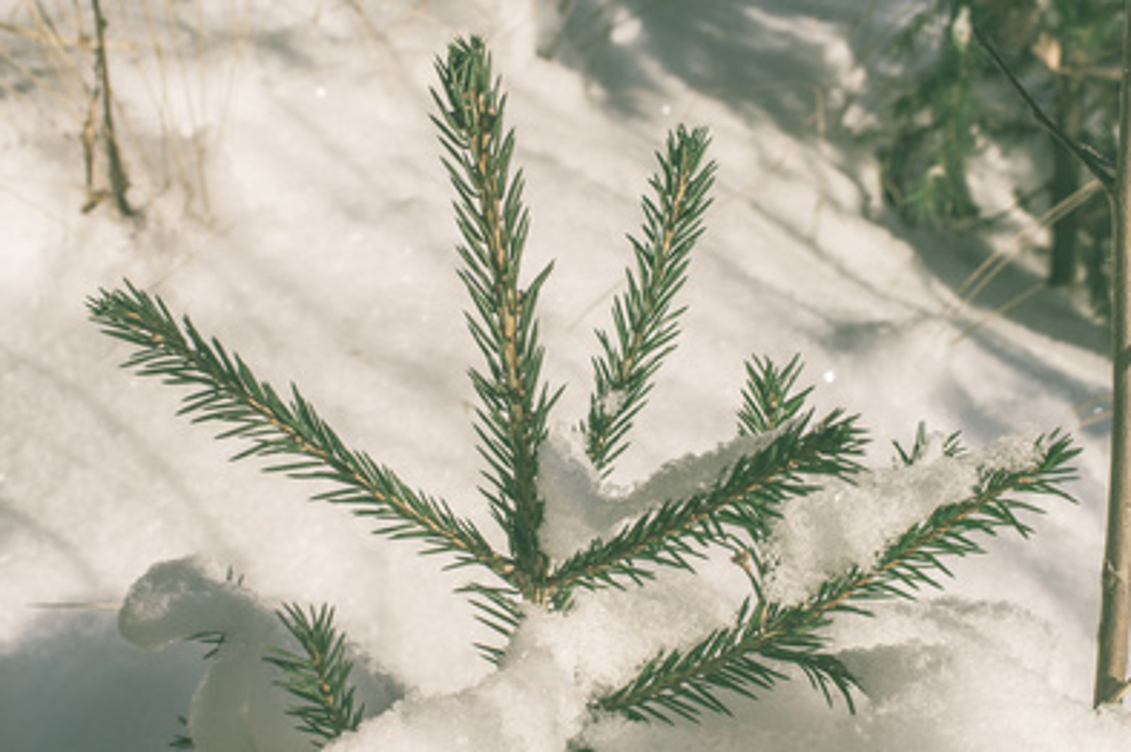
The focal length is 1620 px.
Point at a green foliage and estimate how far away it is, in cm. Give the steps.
Position in the image: (650, 297)
Edge pixels: (598, 469), (698, 130)
Size in pixels = √((698 - 598)² + (469 - 130)²) = 353 px
Actual size ≈ 10.4 cm
Depth = focal length · actual size / size in pixels = 1620 · 10.4 / 353 = 47.7 cm
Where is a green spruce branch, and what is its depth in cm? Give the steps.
Position in the image: (498, 297)
Edge pixels: (469, 44), (538, 601)
Size in pixels = √((538 - 469)² + (601 - 44)²) = 561 px
Actual size ≈ 14.9 cm
Depth = focal length · actual size / size in pixels = 1620 · 14.9 / 561 = 43.0 cm
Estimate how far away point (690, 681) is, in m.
0.451
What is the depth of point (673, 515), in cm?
43.3
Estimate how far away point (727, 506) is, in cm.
42.8
